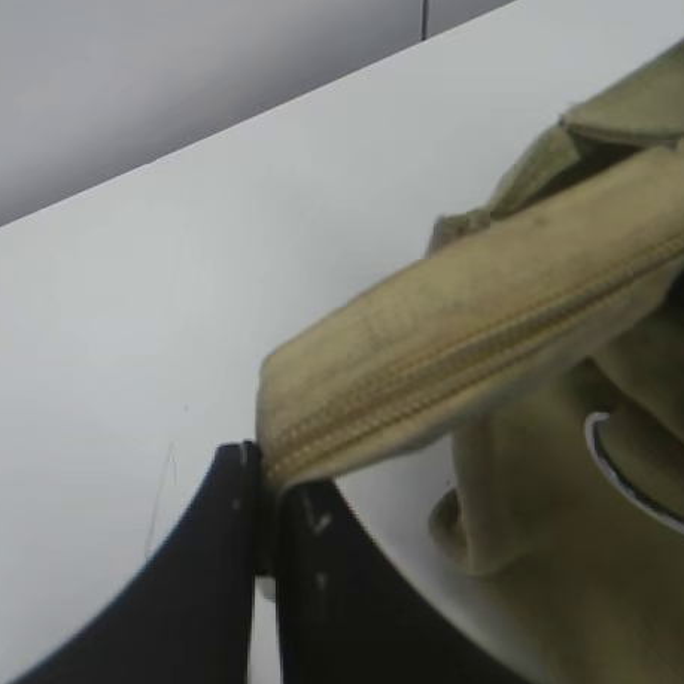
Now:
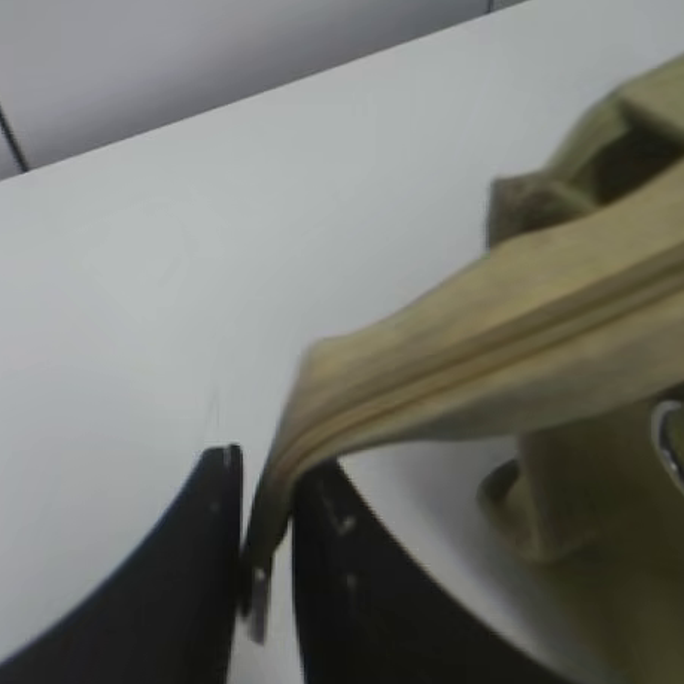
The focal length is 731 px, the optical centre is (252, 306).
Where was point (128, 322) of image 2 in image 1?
[87, 379]
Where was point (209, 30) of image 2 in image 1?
[148, 82]
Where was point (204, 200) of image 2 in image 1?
[156, 249]
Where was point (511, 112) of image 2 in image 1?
[449, 136]
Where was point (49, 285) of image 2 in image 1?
[6, 348]
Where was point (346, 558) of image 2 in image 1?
on the gripper
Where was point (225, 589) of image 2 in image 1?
on the gripper
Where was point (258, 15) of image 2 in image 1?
[195, 63]
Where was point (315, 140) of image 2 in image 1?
[261, 180]
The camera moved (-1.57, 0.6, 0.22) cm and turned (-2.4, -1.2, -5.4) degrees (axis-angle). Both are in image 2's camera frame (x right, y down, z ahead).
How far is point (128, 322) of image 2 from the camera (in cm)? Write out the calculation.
Same point in image 1: (87, 379)
Lens distortion: small
Corrected for the turn = (87, 379) rotated by (2.4, 1.2, 5.4) degrees = (99, 333)
Shift in x = 99 - 128 = -29 px
Pixels from centre = 99 - 252 = -153 px
Depth = (focal length * move right - pixels from centre * move ahead) / shift = (731 * (-1.57) - (-153) * 0.22) / (-29) = (-1147.67 - (-33.66)) / (-29) = -1114.01 / (-29) = 38.4 cm
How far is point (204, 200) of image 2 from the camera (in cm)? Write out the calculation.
Same point in image 1: (156, 249)
Lens distortion: small
Corrected for the turn = (156, 249) rotated by (2.4, 1.2, 5.4) degrees = (178, 210)
Shift in x = 178 - 204 = -26 px
Pixels from centre = 178 - 252 = -74 px
Depth = (focal length * move right - pixels from centre * move ahead) / shift = (731 * (-1.57) - (-74) * 0.22) / (-26) = (-1147.67 - (-16.28)) / (-26) = -1131.39 / (-26) = 43.5 cm
